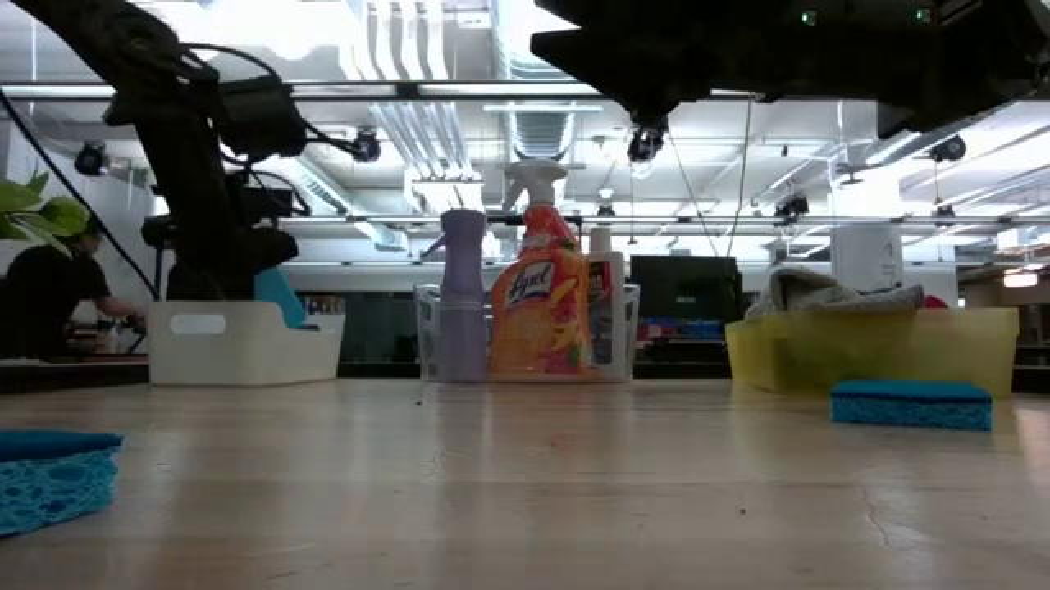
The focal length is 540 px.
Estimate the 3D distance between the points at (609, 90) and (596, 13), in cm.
8.3
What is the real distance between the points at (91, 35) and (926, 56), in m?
0.575
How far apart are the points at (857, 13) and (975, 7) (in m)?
0.078
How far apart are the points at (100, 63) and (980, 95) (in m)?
0.626
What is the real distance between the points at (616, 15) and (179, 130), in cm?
39.2
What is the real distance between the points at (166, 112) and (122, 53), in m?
0.053
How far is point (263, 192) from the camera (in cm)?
52.8
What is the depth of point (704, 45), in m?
0.232
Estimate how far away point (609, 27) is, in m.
0.249
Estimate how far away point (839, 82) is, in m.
0.284
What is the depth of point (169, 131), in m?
0.449
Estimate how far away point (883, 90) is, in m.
0.288
